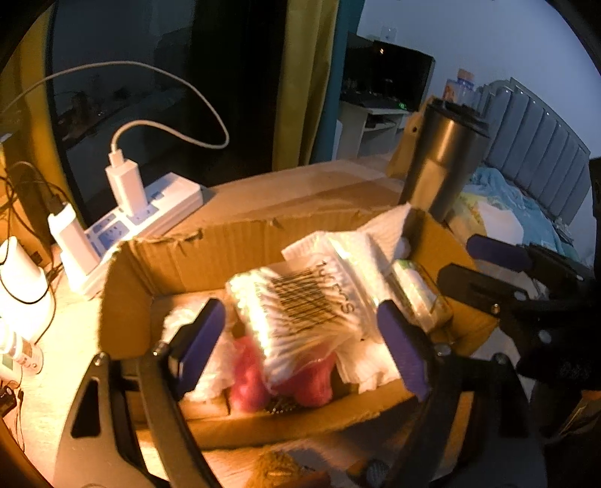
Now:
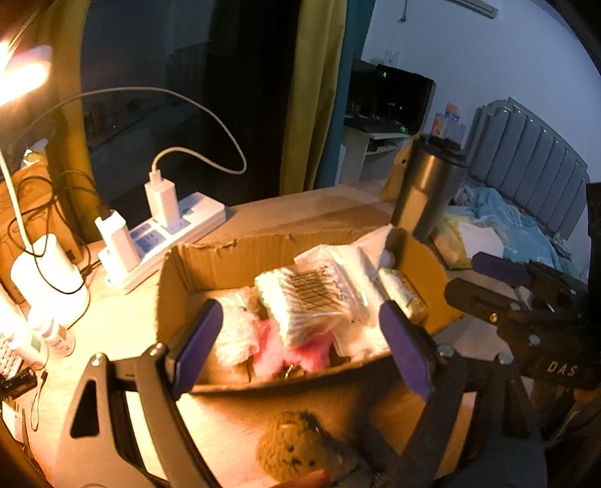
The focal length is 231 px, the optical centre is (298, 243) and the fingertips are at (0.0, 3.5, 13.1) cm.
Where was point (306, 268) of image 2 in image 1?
[298, 266]
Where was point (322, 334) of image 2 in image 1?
[320, 360]
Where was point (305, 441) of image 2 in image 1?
out of view
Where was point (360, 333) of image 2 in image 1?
[371, 351]
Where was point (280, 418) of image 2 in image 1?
[268, 463]
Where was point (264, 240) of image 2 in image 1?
[240, 228]
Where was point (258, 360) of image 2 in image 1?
[236, 394]
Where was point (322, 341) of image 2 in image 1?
[321, 366]
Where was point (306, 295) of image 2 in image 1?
[297, 309]
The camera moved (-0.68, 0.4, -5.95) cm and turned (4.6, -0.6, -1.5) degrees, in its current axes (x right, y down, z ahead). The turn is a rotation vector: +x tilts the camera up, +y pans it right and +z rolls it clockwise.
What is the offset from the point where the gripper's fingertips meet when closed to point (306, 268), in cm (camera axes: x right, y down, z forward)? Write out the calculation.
In image 1: (298, 266)
Lens distortion: small
Corrected for the turn = (298, 266) rotated by (-4.6, 0.6, 1.5) degrees = (300, 285)
Disparity in y = 285 − 268 = 17 px
Pixels from centre = 285 − 243 = 42 px
Depth = (focal length × move down − pixels from centre × move ahead) / disparity = (231 × 0.4 − 42 × (-5.95)) / 17 = (92.4 − (-249.9)) / 17 = 342.3 / 17 = 20.1 cm
Right of the camera = (x − centre x) × depth / focal length = (306 − 298) × 20.1 / 231 = 0.7 cm
Down from the camera = (y − centre y) × depth / focal length = (268 − 243) × 20.1 / 231 = 2.2 cm
Offset = (right, down, depth) − fingertips = (0.7, 2.2, 20.1) − (0.0, 3.5, 13.1) = (0.7, -1.3, 7.0) cm
Between the fingers? no
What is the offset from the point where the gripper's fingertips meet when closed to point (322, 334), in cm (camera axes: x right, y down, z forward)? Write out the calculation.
In image 1: (320, 360)
Lens distortion: small
Corrected for the turn = (320, 360) rotated by (-4.6, 0.6, 1.5) degrees = (320, 385)
Disparity in y = 385 − 334 = 51 px
Pixels from centre = 385 − 243 = 142 px
Depth = (focal length × move down − pixels from centre × move ahead) / disparity = (231 × 0.4 − 142 × (-5.95)) / 51 = (92.4 − (-844.9)) / 51 = 937.3 / 51 = 18.4 cm
Right of the camera ≈ 2.0 cm
Down from the camera ≈ 7.7 cm
Offset = (right, down, depth) − fingertips = (2.0, 7.7, 18.4) − (0.0, 3.5, 13.1) = (2.0, 4.2, 5.3) cm
Between the fingers? no
